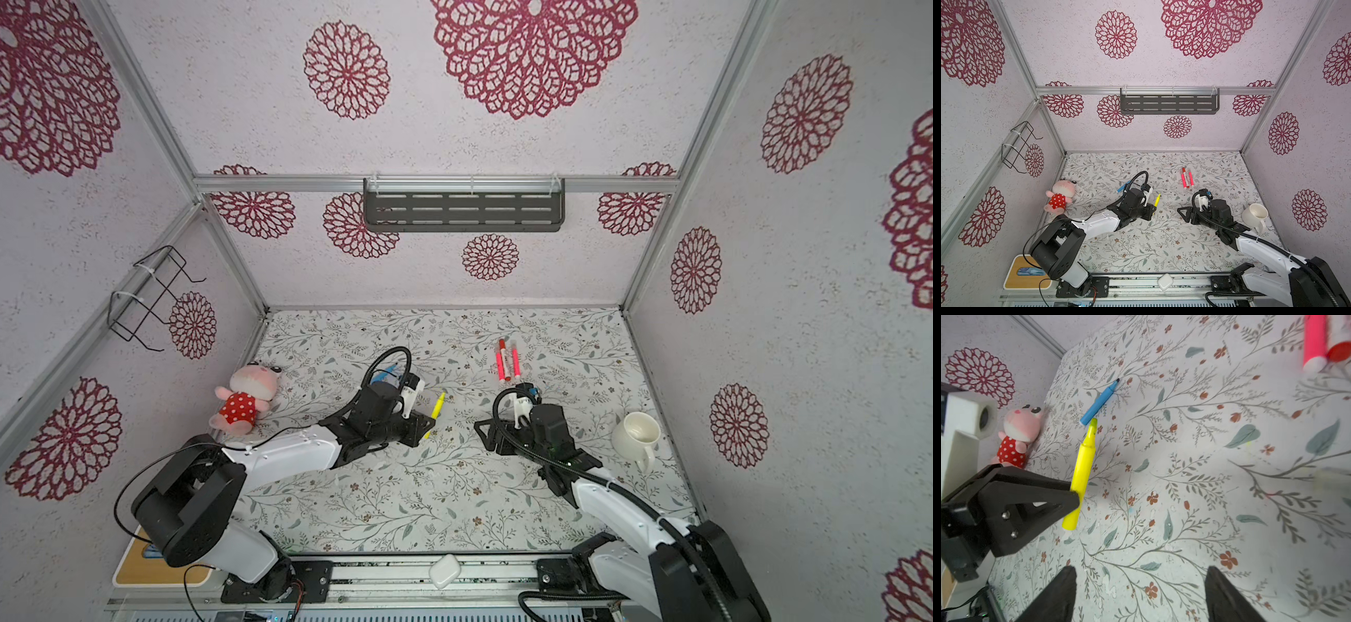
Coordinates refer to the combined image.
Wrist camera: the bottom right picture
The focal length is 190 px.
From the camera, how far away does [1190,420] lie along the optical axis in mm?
247

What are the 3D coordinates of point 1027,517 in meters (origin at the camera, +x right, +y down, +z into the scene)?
(-0.125, 0.048, 0.194)

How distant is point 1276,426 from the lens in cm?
18.3

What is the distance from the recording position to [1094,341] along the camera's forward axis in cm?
54.9

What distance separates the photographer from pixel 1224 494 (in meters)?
0.19

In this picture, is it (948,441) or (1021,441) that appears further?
(1021,441)

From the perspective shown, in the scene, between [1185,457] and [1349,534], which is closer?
[1349,534]

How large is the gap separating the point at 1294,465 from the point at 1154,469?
147 millimetres

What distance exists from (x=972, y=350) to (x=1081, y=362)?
34.0 cm

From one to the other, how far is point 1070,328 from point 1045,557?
2.213ft

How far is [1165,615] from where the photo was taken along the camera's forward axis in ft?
0.61

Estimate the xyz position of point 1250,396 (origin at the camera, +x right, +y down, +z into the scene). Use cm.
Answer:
(11.3, -7.3, 20.9)

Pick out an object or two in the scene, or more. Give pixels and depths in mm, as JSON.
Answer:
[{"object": "pink pens", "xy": [1314, 334], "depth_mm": 176}]

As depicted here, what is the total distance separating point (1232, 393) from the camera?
0.22m

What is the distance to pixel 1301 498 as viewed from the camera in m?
0.15

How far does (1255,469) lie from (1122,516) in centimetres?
17.1

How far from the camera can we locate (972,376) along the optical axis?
1.848 feet

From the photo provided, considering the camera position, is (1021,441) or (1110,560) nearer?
(1110,560)
